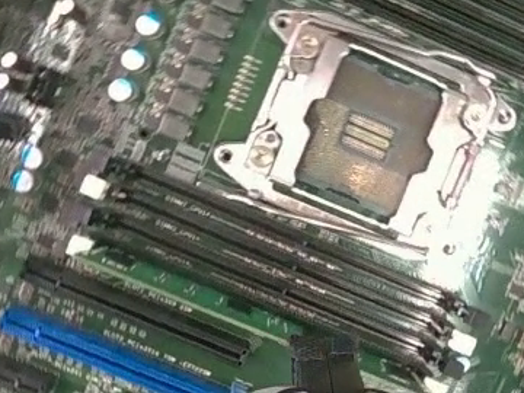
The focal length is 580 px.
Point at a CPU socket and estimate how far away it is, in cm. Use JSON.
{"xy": [374, 124], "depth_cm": 22.0}
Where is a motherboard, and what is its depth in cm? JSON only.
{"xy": [277, 105], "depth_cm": 21.6}
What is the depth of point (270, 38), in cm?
22.0
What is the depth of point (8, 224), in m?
0.219
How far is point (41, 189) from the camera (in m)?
0.219
